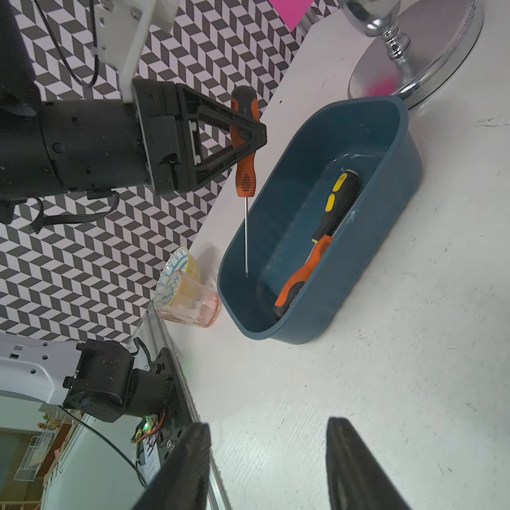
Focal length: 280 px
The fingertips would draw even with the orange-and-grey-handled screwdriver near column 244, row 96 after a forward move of twenty centimetres.
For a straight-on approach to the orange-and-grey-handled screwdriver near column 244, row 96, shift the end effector one centimetre to the left and ten centimetres up.
